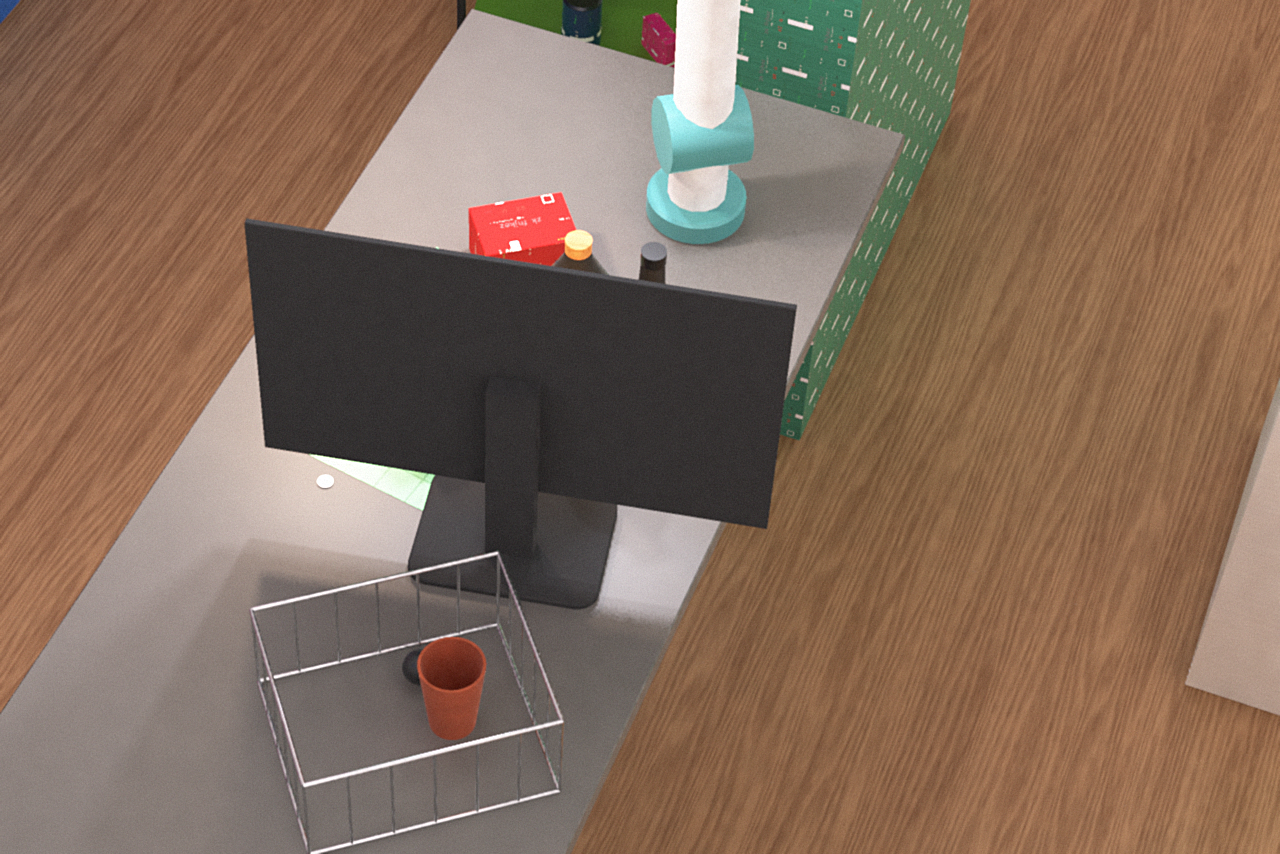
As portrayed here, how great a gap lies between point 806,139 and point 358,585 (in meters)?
1.02

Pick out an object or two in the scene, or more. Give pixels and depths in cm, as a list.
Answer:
- cup (452, 685): 285.3 cm

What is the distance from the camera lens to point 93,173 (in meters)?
4.70

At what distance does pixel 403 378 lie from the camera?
2843 mm

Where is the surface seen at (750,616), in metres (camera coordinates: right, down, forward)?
(0.172, 0.296, 4.119)

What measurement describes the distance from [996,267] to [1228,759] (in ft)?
3.48

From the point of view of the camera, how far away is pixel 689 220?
3.33 metres

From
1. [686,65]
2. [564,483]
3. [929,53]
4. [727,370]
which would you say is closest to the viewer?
[727,370]

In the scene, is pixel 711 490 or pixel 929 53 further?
pixel 929 53

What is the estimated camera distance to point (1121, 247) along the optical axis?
15.409 feet

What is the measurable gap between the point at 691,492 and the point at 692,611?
1237 millimetres

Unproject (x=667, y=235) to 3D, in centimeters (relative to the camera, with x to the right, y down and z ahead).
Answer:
(3.5, -24.3, 335.5)

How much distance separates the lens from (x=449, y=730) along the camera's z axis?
9.269 ft

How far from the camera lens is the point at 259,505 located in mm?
3043

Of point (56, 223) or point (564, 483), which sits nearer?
point (564, 483)

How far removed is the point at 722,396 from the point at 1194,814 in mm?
1486

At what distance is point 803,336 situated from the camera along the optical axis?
3.26 meters

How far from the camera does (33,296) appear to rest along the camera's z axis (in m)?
4.49
